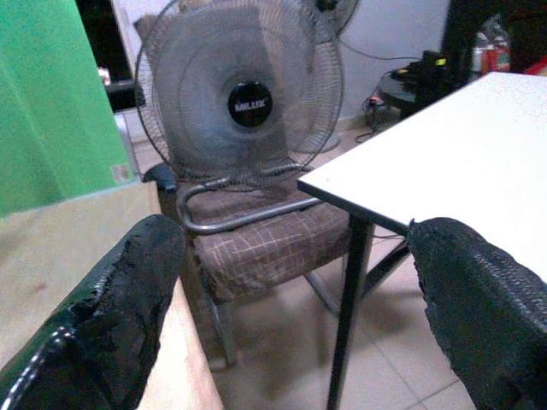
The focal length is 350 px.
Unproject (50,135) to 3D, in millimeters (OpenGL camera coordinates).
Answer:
(-266, 79, -413)

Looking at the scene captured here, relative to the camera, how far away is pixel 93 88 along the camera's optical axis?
0.405 meters

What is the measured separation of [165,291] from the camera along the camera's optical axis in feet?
0.280

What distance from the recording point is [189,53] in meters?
0.696

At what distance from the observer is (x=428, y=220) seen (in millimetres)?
89

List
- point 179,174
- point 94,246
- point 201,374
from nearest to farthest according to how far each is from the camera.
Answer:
point 201,374
point 94,246
point 179,174

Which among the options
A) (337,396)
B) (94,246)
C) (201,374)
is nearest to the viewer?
(201,374)

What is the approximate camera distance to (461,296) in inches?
2.97

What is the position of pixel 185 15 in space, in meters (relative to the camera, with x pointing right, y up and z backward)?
(-0.175, 0.365, -0.681)

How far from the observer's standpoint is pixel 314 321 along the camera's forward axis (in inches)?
40.08

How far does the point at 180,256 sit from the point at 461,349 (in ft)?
0.246

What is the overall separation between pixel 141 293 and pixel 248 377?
0.940m

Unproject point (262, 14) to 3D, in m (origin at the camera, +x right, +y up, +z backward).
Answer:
(-0.023, 0.388, -0.718)

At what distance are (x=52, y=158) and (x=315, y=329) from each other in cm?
81.4

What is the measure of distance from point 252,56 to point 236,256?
1.401ft

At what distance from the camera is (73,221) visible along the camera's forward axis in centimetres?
40.8

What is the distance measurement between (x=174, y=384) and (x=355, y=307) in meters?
0.402

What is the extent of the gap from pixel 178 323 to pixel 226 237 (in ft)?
1.718

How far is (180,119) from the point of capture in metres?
0.752

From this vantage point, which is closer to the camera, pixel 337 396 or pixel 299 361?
pixel 337 396

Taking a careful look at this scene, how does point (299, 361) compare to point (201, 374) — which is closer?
point (201, 374)

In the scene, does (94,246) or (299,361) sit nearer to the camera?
(94,246)

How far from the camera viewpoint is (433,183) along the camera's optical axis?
432mm
